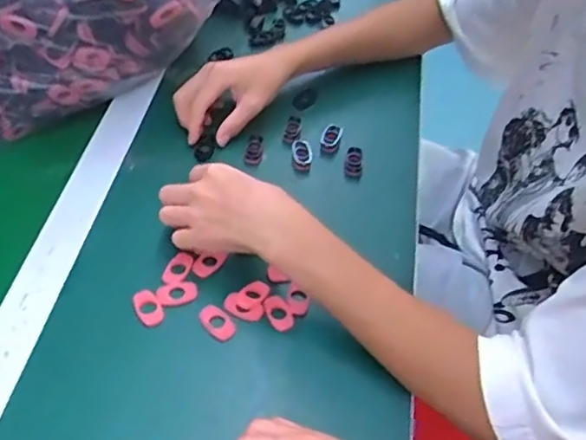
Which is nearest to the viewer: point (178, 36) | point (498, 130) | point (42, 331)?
point (42, 331)

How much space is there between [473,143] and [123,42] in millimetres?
573

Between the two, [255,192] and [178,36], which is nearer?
[255,192]

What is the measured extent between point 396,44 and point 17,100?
43.5 cm

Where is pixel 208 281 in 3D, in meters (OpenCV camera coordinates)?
(-0.073, 0.053, 0.535)

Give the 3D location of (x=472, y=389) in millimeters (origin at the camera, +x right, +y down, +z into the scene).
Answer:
(130, 123, 451)

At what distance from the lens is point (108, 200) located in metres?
0.570

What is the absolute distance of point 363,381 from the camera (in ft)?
1.583

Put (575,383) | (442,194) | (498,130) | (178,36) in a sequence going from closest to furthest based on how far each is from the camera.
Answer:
(575,383) < (178,36) < (498,130) < (442,194)

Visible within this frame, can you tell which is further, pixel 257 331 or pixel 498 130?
pixel 498 130

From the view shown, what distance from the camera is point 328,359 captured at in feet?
1.609

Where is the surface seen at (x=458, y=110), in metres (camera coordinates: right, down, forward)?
(0.242, -0.161, 0.911)

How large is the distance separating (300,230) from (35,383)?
0.228 meters

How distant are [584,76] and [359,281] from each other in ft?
1.024

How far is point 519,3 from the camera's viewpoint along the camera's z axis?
657 mm

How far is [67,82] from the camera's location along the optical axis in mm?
610

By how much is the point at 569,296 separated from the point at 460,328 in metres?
0.080

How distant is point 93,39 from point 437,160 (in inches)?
19.59

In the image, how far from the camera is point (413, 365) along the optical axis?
1.525 ft

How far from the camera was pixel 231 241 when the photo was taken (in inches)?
19.48

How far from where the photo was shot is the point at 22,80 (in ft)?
1.953

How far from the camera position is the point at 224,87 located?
24.23 inches

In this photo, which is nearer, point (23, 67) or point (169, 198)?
point (169, 198)
